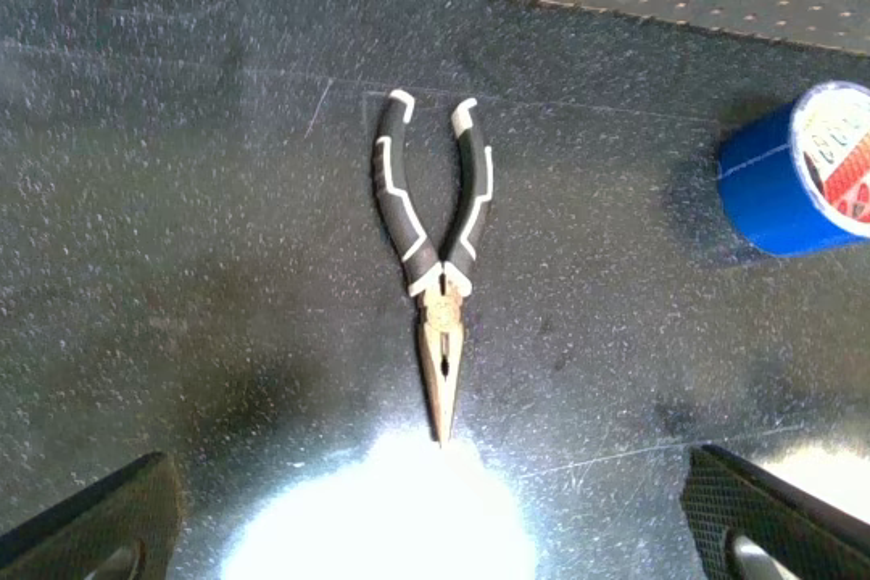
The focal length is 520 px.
Operator: Which way should the camera turn, left or right, for the blue tape roll to still be visible after whatever is at the centre of the current view has left the frame?
Robot: Right
Operator: Which side should I shove the blue tape roll from, left or right, so it slides out of the frame across the more distant side edge?
Robot: Right
